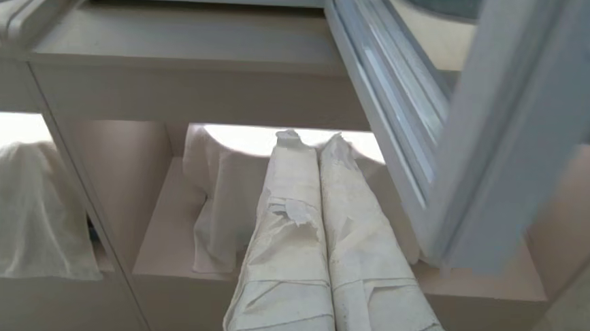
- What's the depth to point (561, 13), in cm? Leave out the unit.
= 17
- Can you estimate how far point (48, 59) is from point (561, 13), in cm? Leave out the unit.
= 53
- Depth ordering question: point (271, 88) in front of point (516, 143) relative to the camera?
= no
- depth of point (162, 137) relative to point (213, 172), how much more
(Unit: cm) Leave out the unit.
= 18
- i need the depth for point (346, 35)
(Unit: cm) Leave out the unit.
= 46
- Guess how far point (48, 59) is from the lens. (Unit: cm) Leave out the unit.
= 52
